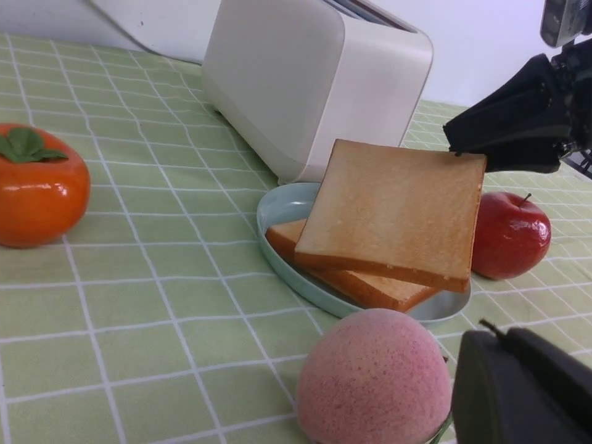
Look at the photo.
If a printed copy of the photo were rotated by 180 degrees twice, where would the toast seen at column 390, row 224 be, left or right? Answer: right
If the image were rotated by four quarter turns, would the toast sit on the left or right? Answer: right
